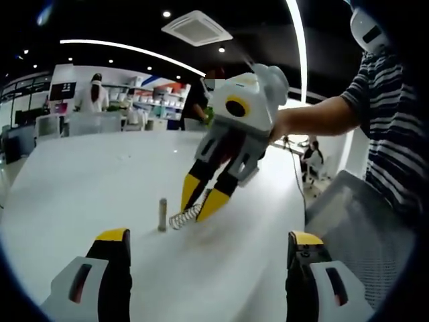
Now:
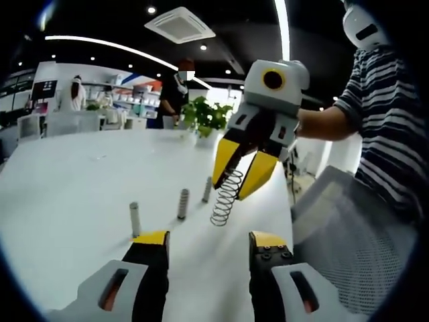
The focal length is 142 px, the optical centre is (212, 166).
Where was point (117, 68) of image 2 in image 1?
[136, 70]
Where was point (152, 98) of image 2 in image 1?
[172, 99]
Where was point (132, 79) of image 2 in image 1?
[152, 81]
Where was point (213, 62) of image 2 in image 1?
[232, 64]
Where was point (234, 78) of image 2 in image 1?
hidden
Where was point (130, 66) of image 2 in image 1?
[149, 68]
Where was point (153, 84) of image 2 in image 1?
[173, 85]
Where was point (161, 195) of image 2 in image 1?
hidden
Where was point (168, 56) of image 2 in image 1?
[187, 58]
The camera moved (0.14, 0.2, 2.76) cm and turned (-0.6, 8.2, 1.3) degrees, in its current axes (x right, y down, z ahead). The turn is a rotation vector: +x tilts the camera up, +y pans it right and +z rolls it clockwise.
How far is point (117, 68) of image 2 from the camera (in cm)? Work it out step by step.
Match in image 1: (136, 70)
Lens distortion: too large to triangulate
Depth by eye ≈ 310.8 cm
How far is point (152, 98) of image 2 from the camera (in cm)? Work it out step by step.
Match in image 1: (172, 99)
Lens distortion: too large to triangulate
Depth by eye ≈ 424.2 cm
